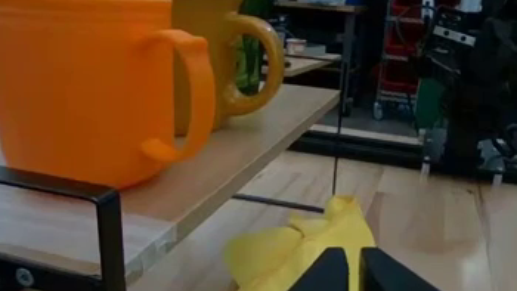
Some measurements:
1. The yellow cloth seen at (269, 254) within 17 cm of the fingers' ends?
Nope.
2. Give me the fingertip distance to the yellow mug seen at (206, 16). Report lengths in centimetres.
~25.3 cm.
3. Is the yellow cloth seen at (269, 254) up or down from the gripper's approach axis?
Down.
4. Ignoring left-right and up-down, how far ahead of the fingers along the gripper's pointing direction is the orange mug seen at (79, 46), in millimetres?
~106 mm.
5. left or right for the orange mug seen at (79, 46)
Left.
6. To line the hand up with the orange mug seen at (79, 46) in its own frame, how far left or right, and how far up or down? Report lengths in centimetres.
10.8 cm left, 4.5 cm up.
